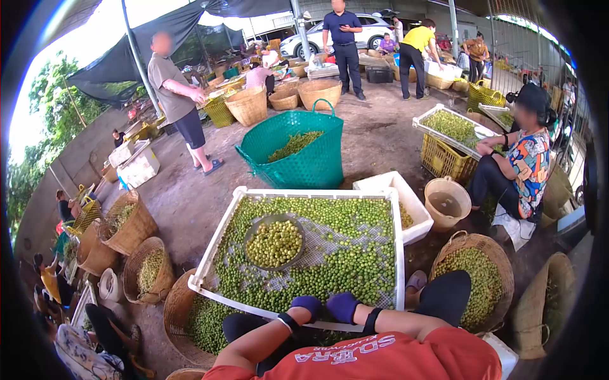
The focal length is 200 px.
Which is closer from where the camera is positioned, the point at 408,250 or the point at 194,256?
the point at 408,250

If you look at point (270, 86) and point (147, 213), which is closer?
point (147, 213)

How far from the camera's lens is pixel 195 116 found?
1.519m

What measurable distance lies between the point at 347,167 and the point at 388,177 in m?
0.421

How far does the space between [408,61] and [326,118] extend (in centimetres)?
163.0

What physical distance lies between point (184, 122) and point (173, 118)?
12.3 cm

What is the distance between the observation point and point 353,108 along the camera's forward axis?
2.312 metres

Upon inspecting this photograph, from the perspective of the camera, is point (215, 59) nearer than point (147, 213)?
No

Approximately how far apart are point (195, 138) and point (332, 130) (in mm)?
1262

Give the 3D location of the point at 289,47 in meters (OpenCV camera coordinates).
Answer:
(-0.474, -4.823, 5.516)

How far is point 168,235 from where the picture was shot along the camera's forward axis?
1.361 m

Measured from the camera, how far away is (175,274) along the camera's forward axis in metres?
1.035

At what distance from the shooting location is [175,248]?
1.256 meters

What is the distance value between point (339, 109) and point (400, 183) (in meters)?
1.613

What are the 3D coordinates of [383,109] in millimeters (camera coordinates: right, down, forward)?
(1066, -1007, 2257)

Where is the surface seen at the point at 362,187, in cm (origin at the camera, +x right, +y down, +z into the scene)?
(35.4, 1.0, 111.3)

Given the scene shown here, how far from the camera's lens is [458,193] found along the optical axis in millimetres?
918

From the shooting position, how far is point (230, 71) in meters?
7.797

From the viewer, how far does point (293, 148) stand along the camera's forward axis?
1.473 m

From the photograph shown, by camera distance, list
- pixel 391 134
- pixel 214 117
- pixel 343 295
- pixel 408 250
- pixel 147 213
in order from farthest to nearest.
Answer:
1. pixel 214 117
2. pixel 391 134
3. pixel 147 213
4. pixel 408 250
5. pixel 343 295

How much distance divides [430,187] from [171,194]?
7.752 ft

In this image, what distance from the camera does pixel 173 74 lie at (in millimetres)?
1172

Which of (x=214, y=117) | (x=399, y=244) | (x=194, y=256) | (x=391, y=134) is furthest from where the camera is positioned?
(x=214, y=117)
